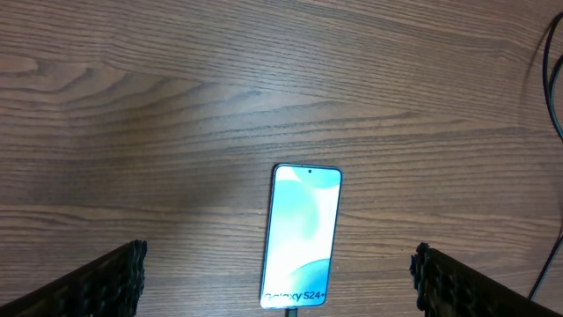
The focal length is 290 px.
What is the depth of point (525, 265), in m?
0.411
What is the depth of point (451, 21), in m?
0.325
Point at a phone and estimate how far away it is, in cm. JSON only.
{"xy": [305, 185], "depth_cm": 29.8}
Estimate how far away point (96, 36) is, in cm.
24.0
